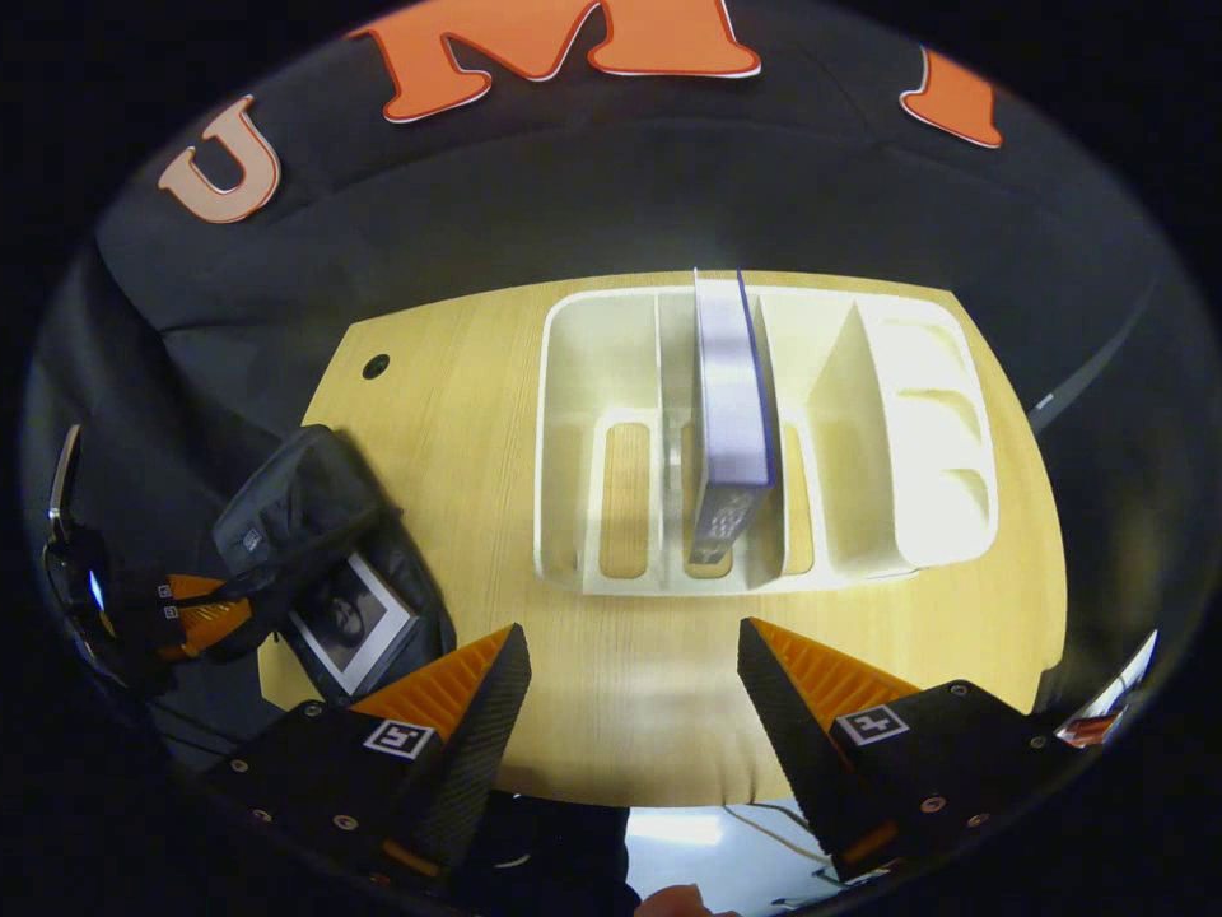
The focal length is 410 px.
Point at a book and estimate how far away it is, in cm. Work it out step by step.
Position in the image: (730, 403)
Edge pixels: (698, 416), (768, 417)
Size in pixels = sqrt((768 - 698)^2 + (417 - 416)^2) = 70 px
Real size ≈ 3.1 cm
Distance = focal length * real size / size in pixels = 410 * 3.1 / 70 = 18.2 cm
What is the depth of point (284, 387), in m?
0.697
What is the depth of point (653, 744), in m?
0.311
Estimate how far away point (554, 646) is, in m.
0.375
